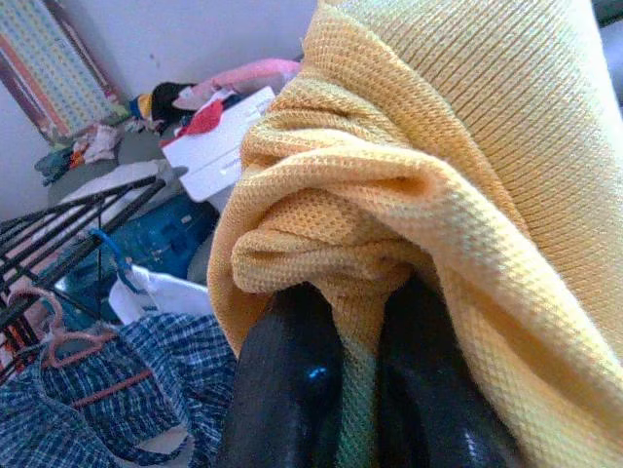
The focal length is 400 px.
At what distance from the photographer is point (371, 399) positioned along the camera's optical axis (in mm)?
62

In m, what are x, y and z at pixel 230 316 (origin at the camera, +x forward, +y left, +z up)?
(0.086, 0.018, -0.018)

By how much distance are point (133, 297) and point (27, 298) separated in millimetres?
205

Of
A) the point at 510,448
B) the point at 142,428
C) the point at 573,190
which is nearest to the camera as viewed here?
the point at 510,448

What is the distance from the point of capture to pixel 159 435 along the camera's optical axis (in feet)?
2.005

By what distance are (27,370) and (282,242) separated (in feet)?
2.136

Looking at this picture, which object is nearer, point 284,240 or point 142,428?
point 284,240

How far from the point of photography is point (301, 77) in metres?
0.074

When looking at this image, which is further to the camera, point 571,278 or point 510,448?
point 571,278

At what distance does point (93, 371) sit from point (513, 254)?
64.7 cm

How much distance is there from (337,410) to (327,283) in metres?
0.019

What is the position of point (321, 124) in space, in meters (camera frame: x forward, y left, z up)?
(0.067, -0.001, 0.019)

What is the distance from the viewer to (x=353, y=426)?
0.061m

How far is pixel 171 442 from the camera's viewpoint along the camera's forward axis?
608 millimetres

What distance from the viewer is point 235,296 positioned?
0.082 m

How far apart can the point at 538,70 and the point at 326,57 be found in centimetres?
3.8

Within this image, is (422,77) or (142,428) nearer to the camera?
(422,77)

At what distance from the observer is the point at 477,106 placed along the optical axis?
2.72 inches

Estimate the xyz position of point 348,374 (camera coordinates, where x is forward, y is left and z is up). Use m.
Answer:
(0.062, -0.006, -0.022)

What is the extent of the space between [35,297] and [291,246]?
593mm

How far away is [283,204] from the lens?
0.064 meters

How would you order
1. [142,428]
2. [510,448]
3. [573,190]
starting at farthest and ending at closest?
[142,428] → [573,190] → [510,448]

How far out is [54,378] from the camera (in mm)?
558
